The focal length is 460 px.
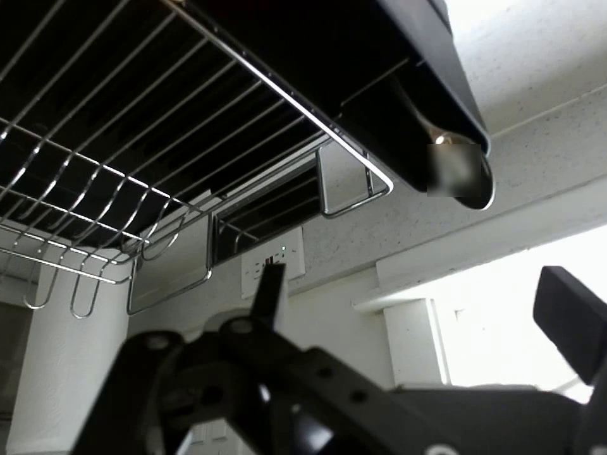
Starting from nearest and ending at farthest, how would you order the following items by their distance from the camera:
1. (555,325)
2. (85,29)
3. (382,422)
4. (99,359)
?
(382,422) < (555,325) < (85,29) < (99,359)

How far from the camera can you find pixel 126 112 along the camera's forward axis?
37.7 centimetres

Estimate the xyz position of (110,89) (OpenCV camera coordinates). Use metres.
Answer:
(-0.144, -0.104, 0.356)

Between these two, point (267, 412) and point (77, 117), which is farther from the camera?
point (77, 117)

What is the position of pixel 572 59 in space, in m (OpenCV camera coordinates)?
(0.277, -0.174, 0.468)

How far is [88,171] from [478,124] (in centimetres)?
34.7

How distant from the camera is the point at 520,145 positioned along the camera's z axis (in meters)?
0.535

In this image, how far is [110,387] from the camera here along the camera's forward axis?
0.095 m

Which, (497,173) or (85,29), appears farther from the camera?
(497,173)

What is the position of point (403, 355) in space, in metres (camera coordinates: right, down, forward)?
(0.118, 0.151, 0.541)

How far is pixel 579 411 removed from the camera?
0.263ft

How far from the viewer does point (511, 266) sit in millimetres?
485

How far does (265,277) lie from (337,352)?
49.0 cm

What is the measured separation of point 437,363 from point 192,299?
0.455 metres

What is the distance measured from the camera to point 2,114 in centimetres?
37.5

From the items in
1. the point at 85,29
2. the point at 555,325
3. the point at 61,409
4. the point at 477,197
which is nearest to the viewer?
the point at 555,325

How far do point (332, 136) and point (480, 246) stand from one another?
307 millimetres

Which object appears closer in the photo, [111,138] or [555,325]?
[555,325]

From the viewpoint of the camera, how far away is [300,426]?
0.100m

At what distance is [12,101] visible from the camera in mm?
364

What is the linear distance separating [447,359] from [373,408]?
48.2 centimetres

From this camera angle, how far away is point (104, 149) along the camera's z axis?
414 mm

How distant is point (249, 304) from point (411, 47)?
561 mm
